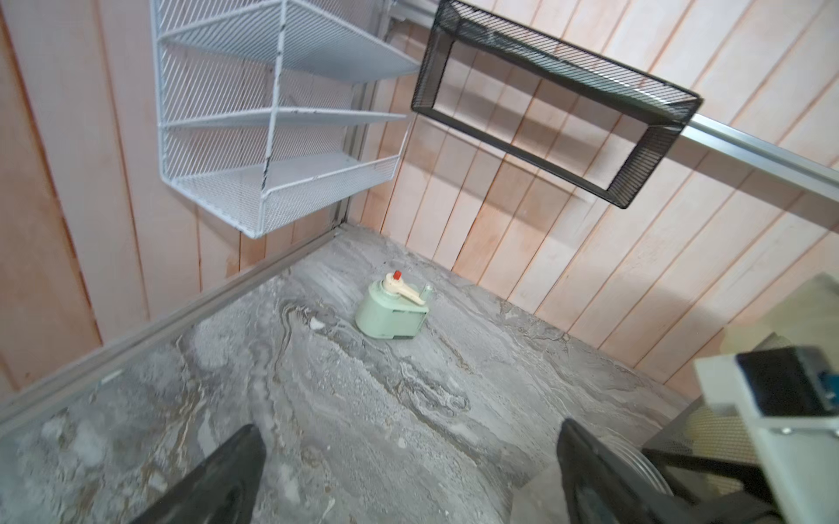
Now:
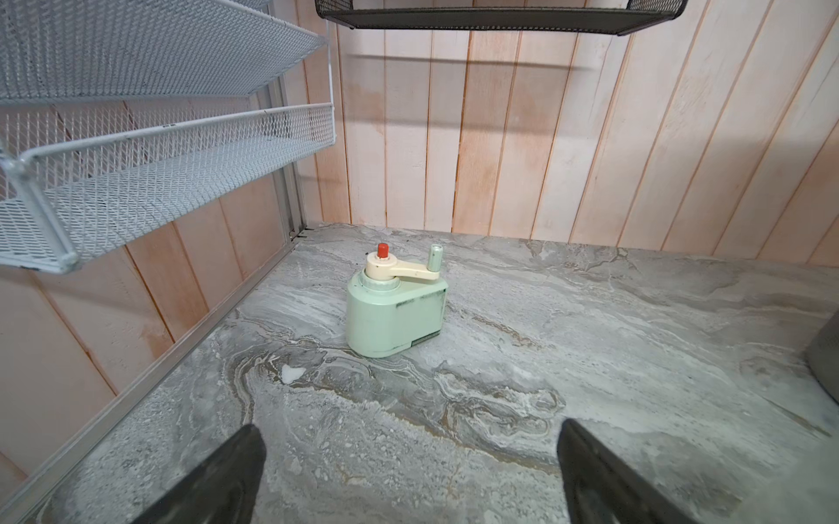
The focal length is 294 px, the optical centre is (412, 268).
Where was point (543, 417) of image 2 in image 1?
[453, 410]
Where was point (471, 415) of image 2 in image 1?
[412, 391]
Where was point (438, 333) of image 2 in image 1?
[412, 338]
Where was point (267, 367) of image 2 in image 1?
[302, 314]
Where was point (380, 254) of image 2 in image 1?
[395, 276]
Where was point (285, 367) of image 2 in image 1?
[313, 318]
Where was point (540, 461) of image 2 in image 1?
[440, 429]
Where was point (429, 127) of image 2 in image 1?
[461, 190]
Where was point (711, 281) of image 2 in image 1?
[614, 382]
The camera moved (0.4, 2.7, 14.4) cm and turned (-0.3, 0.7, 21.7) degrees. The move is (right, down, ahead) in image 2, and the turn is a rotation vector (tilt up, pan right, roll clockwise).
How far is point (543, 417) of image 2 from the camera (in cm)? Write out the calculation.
Same point in image 1: (453, 410)
Lens distortion: small, but non-square pixels can throw off triangulation
Depth by eye ≈ 22.3 cm
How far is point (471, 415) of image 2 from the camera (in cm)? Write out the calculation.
Same point in image 1: (412, 391)
Lens distortion: small, but non-square pixels can throw off triangulation
Depth by eye ≈ 22.3 cm
